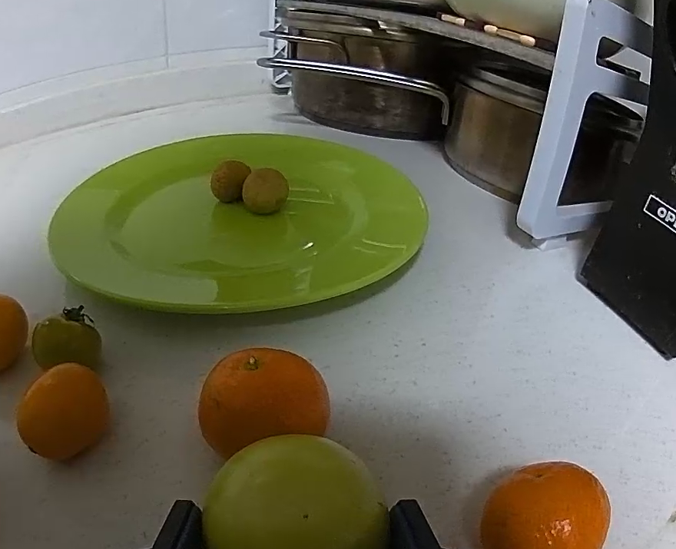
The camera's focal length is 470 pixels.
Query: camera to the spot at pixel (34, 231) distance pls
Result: Close to 0.268 meters.
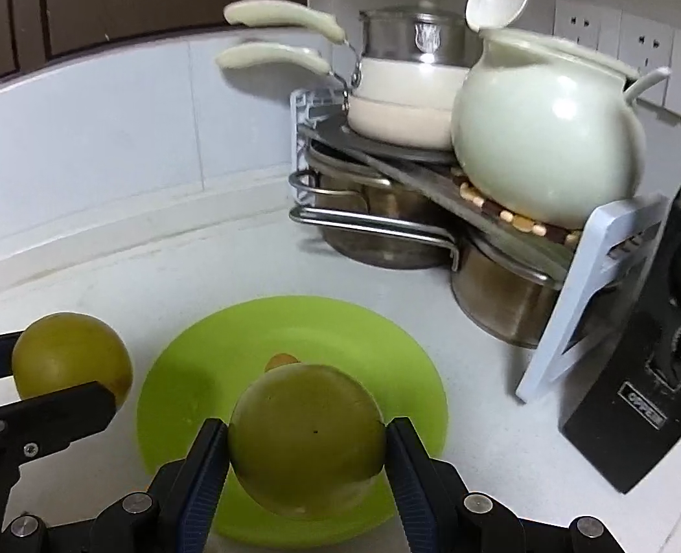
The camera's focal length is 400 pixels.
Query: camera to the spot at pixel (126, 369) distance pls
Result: Close to 0.134 meters.
